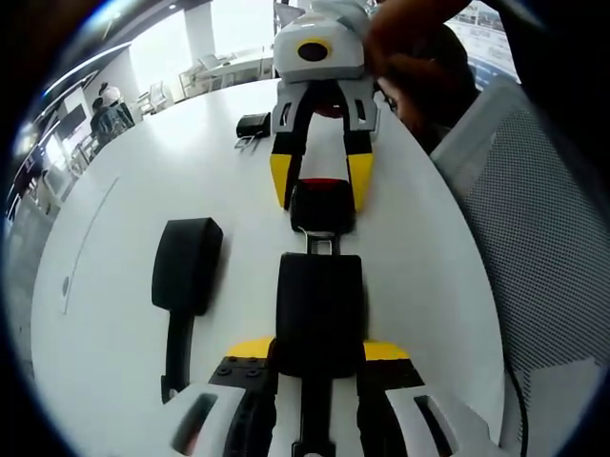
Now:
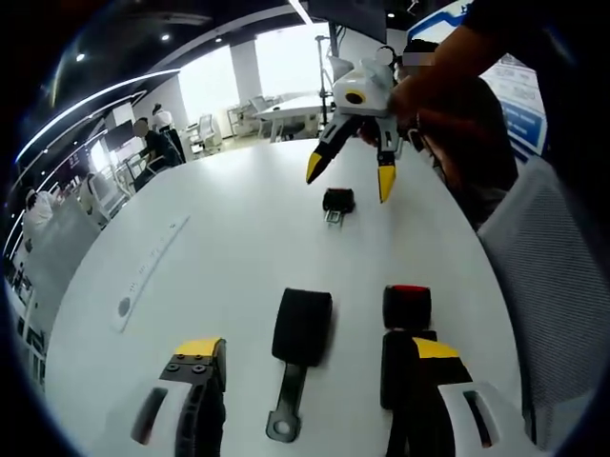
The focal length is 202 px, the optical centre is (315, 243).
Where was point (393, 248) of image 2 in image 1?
[314, 166]
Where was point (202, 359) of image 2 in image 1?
on the gripper
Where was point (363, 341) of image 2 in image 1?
[263, 280]
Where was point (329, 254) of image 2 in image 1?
[234, 180]
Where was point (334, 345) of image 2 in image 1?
[226, 286]
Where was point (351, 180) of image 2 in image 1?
hidden
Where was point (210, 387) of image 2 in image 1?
on the gripper
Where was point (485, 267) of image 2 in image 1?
[443, 190]
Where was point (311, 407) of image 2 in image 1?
[203, 371]
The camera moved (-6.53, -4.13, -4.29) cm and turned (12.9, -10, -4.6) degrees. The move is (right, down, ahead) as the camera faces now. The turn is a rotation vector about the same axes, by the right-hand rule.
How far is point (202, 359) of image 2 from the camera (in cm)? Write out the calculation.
In image 1: it moves with the camera, so can't triangulate
Depth ~ 7.1 cm
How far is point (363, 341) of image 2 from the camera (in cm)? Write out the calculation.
In image 1: (263, 280)
Lens distortion: too large to triangulate
Depth ~ 18.2 cm
